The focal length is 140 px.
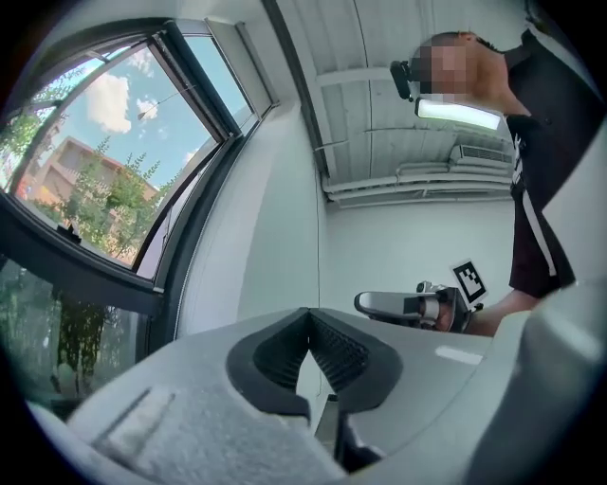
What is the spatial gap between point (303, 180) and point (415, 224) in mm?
1705

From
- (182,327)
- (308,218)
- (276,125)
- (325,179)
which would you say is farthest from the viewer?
(325,179)

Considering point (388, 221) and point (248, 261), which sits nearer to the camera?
point (248, 261)

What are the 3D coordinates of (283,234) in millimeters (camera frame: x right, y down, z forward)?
(-72, -20, 505)

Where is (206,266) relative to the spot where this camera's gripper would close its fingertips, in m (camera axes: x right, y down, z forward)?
(-0.274, 0.020, 0.237)

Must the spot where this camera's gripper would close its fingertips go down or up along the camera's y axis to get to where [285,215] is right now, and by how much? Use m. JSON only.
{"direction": "up", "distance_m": 0.147}

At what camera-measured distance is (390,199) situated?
1761 millimetres

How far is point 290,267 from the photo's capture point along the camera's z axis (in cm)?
55.2

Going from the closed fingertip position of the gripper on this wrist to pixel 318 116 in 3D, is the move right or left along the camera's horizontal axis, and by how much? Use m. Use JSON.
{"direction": "right", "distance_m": 0.129}

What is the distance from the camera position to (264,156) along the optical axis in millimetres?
508

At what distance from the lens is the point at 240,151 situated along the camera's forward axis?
0.59 m

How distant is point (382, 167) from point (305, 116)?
3.839 feet

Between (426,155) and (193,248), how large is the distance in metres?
2.42

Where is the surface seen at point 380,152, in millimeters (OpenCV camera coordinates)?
(951, -1083, 1470)

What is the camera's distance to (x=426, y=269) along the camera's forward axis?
1.41 m

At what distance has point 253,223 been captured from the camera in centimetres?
35.4

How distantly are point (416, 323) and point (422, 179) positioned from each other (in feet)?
6.54

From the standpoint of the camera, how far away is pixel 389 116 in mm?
1086

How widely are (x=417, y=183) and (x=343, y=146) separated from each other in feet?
3.46

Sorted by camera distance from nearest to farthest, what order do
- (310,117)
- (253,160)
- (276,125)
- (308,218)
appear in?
(253,160)
(276,125)
(308,218)
(310,117)

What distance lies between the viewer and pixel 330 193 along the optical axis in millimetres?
1806

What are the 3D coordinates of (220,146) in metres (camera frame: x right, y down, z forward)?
(-0.406, -0.462, 0.572)

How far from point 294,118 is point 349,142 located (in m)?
0.96

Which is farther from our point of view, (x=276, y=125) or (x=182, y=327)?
(x=276, y=125)

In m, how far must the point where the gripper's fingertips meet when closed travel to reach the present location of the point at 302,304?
0.58

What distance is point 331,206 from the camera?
6.848 feet

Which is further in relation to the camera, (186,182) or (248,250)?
(186,182)
